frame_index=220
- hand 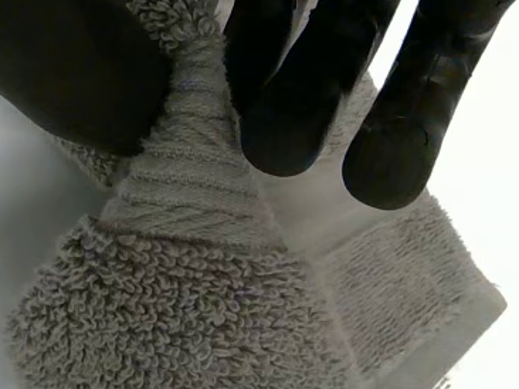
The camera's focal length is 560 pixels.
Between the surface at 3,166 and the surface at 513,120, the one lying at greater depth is the surface at 513,120.
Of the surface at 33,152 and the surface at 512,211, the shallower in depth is the surface at 33,152.
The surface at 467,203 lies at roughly 32 centimeters from the camera.
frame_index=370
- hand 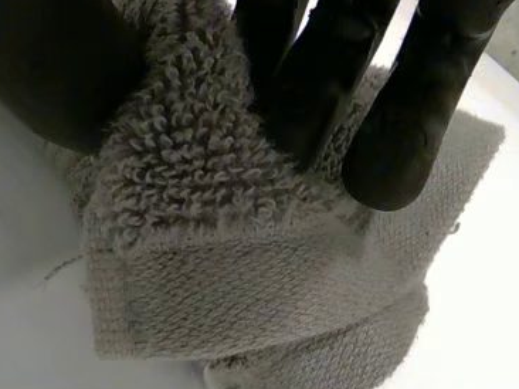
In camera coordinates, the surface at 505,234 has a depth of 28 centimeters.
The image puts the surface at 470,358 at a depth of 19 centimeters.
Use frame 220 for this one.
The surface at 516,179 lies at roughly 36 centimeters from the camera.
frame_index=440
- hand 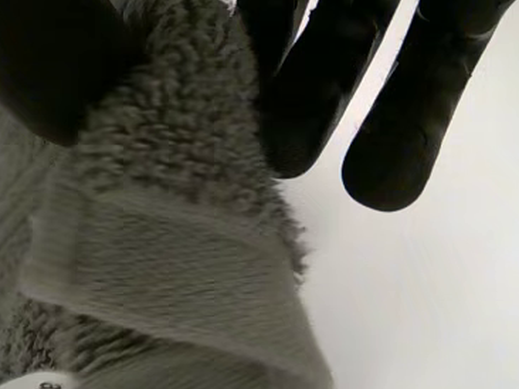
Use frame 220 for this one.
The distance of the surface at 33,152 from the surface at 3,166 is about 1 centimeter.
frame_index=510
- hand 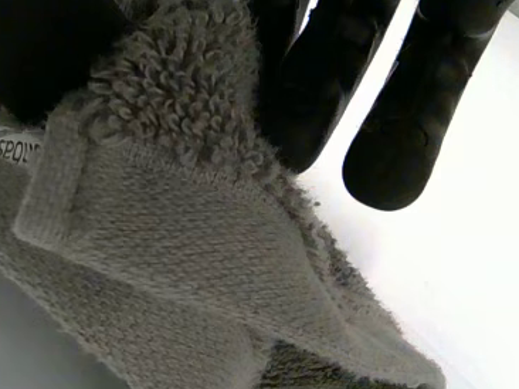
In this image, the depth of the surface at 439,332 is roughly 22 centimeters.
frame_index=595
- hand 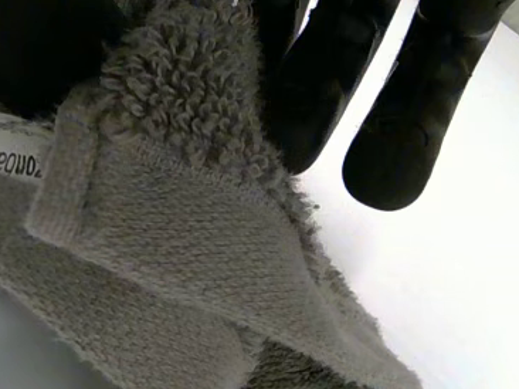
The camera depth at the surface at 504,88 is 47 centimeters.
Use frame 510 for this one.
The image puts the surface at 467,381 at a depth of 20 centimeters.
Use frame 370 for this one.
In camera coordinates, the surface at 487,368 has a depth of 20 centimeters.
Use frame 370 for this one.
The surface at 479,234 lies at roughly 26 centimeters from the camera.
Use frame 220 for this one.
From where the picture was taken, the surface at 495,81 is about 40 centimeters away.
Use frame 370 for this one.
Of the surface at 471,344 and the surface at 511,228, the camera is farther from the surface at 511,228.
